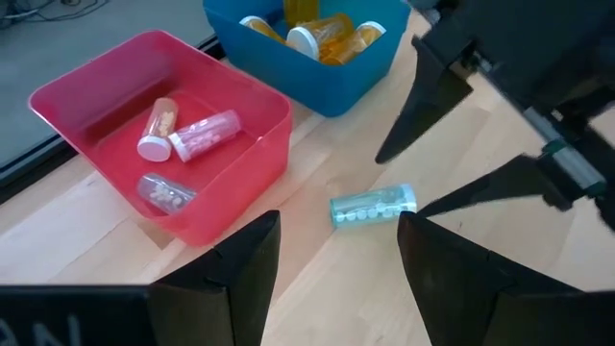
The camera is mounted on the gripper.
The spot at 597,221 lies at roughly 24.4 cm from the camera.
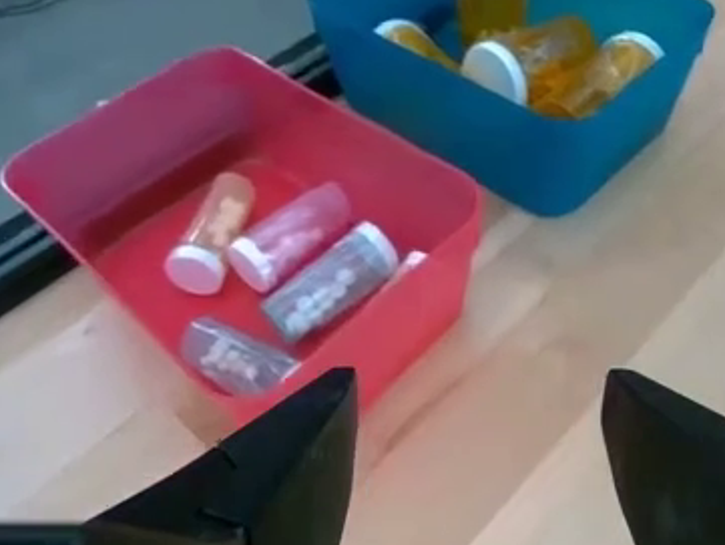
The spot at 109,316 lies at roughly 32.6 cm from the camera.
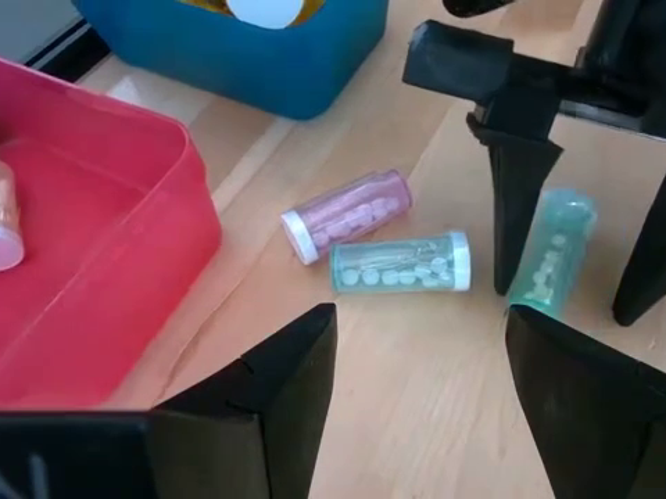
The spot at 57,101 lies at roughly 23.8 cm from the camera.
